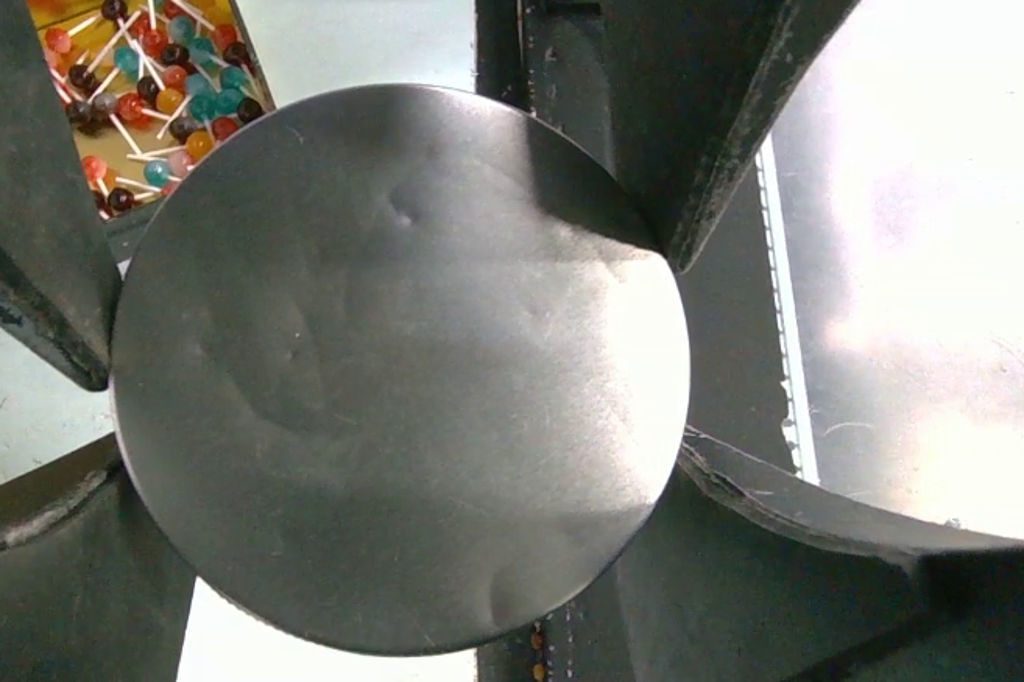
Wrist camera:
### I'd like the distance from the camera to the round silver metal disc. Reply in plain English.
0.095 m or so.

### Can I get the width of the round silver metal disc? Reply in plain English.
Best guess: 0.080 m.

